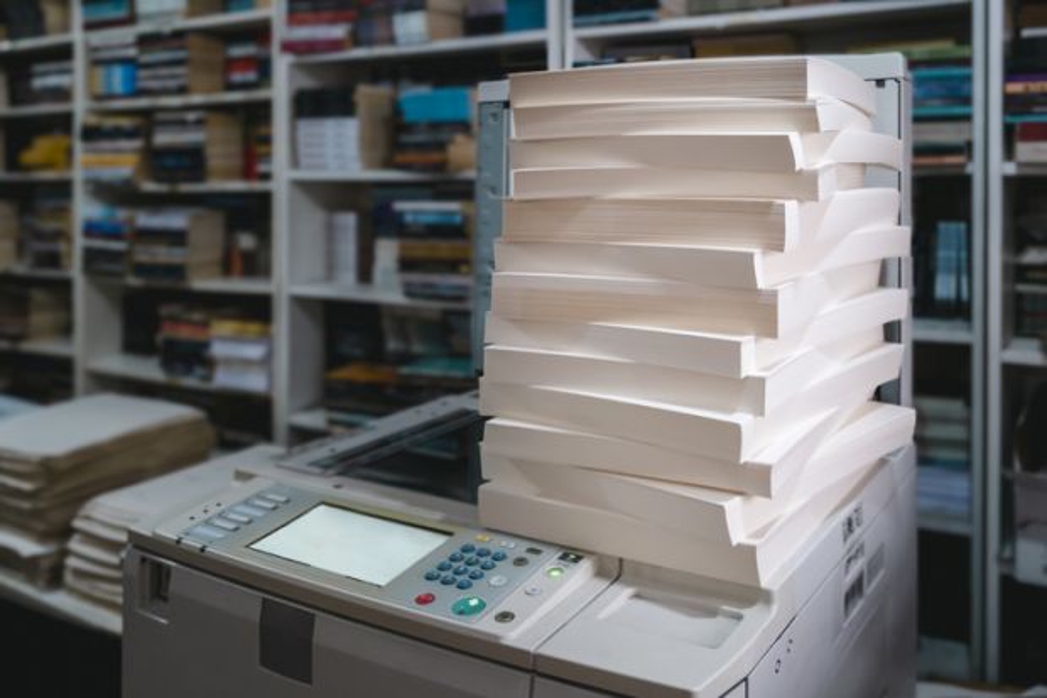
the stack of white paper located at (693, 311)_width - 0.33 m
the photocopier control panel located at (382, 556) distance to camera - 1.33 m
the stack of white paper located at (693, 311) depth (from camera) - 1.24 m
measured distance the stack of white paper located at (693, 311) to the keypad located at (466, 565) - 0.28 m
